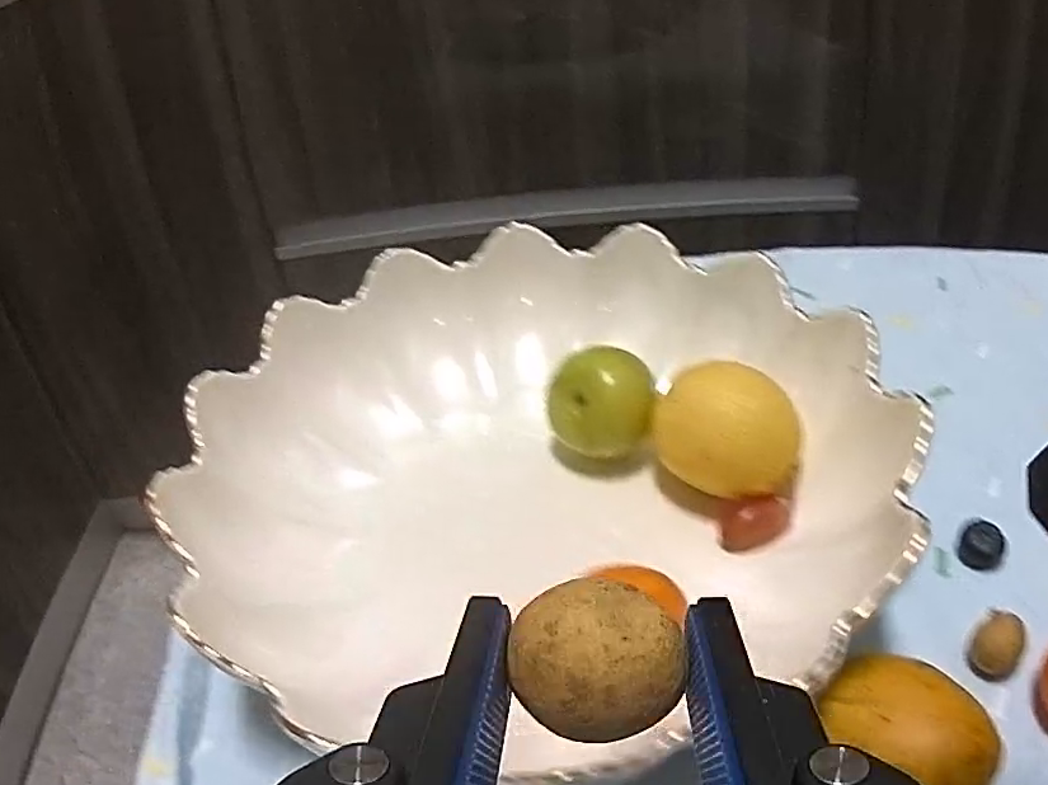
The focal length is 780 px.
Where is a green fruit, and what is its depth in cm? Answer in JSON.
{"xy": [601, 400], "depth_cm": 31.8}
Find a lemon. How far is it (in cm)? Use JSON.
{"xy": [724, 429], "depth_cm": 29.3}
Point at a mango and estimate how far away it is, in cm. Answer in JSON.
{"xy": [912, 728], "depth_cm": 20.7}
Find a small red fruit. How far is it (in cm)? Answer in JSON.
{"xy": [756, 521], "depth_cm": 29.6}
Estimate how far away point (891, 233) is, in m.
0.761
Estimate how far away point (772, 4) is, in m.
0.609
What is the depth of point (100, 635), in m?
0.854
